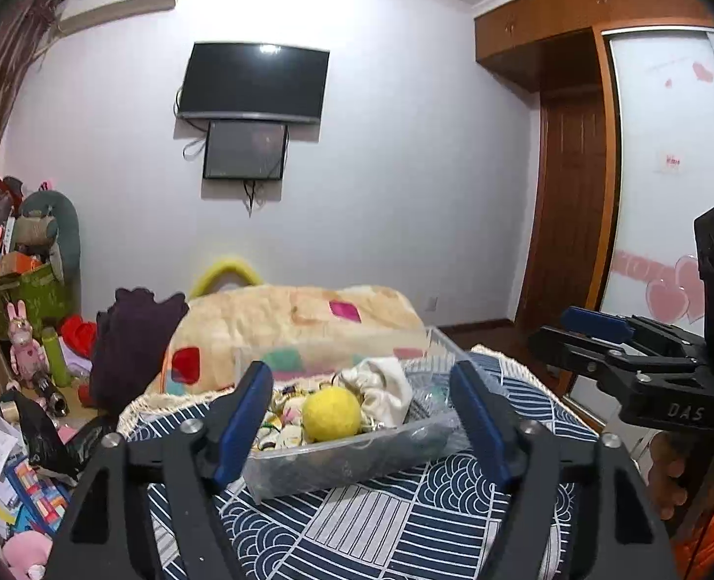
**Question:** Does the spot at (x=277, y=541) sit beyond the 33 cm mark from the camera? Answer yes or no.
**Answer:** No.

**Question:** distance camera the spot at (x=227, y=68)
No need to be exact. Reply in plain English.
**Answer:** In this image, the depth of the spot at (x=227, y=68) is roughly 108 cm.

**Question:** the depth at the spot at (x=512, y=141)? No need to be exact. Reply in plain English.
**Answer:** In this image, the depth of the spot at (x=512, y=141) is roughly 189 cm.

